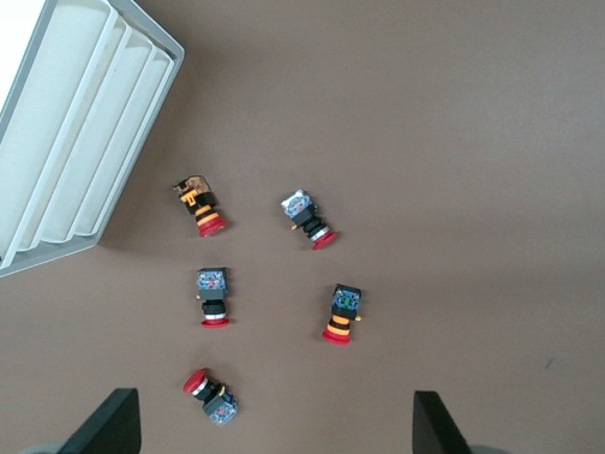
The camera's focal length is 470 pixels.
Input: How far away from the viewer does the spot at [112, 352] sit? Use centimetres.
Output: 65.1
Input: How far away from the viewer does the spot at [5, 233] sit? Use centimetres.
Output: 40.9
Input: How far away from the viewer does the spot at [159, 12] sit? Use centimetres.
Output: 59.7
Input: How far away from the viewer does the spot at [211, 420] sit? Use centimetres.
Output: 66.0
